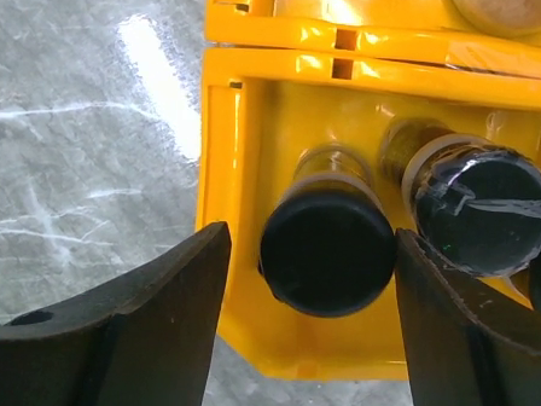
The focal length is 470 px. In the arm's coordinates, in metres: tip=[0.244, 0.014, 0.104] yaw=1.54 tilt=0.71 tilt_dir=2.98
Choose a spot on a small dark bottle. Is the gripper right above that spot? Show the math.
Small dark bottle: at (327, 247)
Spot straight below the gripper: (311, 236)
Error right in the image ~ 0.004 m
Error up in the image ~ 0.002 m
Image right, in the arm's axes = (cos(yaw), sin(yaw)) = (cos(1.54), sin(1.54)) = (0.031, 1.000)
Image up, in the arm's axes = (-sin(yaw), cos(yaw)) = (-1.000, 0.031)
Move = error right * image right + error up * image up = 0.004 * (0.031, 1.000) + 0.002 * (-1.000, 0.031) = (-0.002, 0.004) m
Target = tip + move = (0.244, 0.014) + (-0.002, 0.004) = (0.242, 0.018) m
Length of the move = sqrt((-0.002)**2 + 0.004**2) = 0.004 m
Lined up (within 0.02 m)? 0.004 < 0.02, so yes
